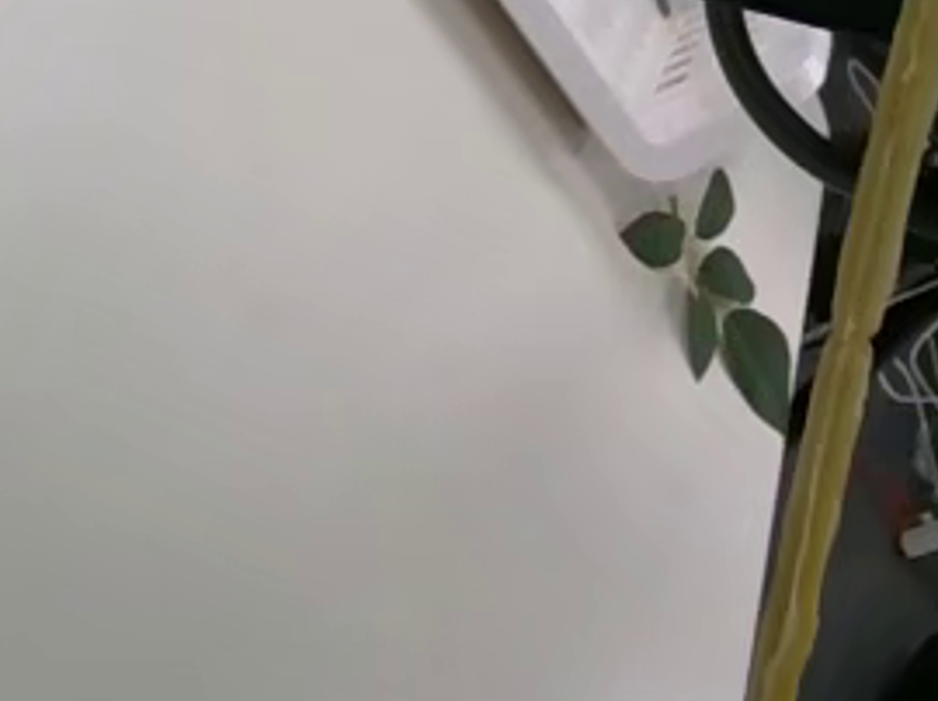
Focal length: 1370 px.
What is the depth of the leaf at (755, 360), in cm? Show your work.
Actual size ≈ 5.6 cm
Endpoints: (755, 310), (755, 411)
Size in pixels = 411 - 310 = 101 px
Distance = focal length × actual size / size in pixels = 1370 × 5.6 / 101 = 76.0 cm
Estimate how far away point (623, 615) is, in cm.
51.9
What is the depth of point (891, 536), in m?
2.803
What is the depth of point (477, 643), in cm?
44.2
